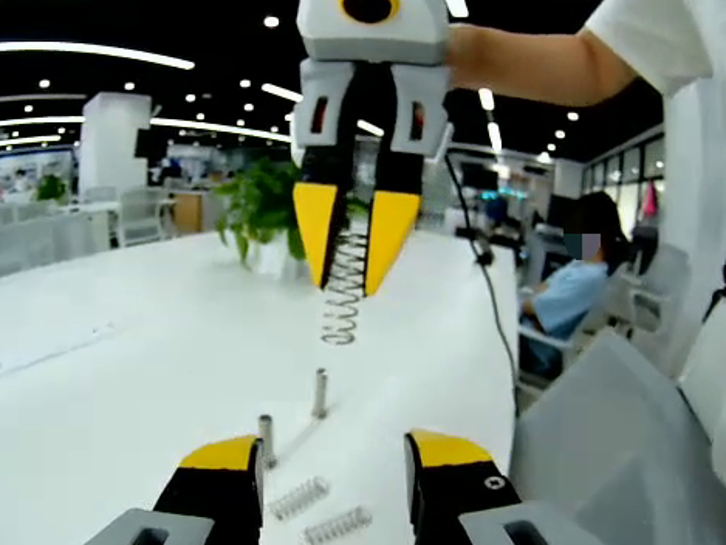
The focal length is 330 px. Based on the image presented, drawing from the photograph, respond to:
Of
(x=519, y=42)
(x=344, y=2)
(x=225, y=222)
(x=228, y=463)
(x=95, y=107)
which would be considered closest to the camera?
(x=228, y=463)

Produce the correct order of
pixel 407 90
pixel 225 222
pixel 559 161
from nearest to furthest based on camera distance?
pixel 407 90, pixel 225 222, pixel 559 161

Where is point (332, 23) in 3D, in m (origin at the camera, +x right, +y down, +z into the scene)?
(-0.011, -0.123, 0.128)

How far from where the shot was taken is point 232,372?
38.3 centimetres

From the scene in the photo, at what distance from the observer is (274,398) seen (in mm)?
349

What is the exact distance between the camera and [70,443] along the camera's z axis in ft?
0.627

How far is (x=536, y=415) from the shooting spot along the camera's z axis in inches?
12.68

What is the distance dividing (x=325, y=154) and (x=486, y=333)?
53.6 centimetres

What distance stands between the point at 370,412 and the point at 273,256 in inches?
20.36

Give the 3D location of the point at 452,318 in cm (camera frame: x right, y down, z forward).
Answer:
(18.4, 9.2, 65.0)

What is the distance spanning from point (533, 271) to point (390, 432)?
2.955m

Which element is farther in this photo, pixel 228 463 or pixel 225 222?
pixel 225 222

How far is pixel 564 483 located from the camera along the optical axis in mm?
206

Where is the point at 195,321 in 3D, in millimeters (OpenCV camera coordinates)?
(-283, 82, 503)

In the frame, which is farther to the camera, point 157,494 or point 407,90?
point 157,494

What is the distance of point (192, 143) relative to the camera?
5.304 m

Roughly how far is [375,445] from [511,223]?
15.399 ft

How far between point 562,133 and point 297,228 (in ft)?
20.869

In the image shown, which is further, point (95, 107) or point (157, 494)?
point (95, 107)

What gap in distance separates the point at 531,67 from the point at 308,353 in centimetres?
44.3

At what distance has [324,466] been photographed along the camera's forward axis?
0.855ft

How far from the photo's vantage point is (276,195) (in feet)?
2.313

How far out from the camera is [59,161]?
3626 mm
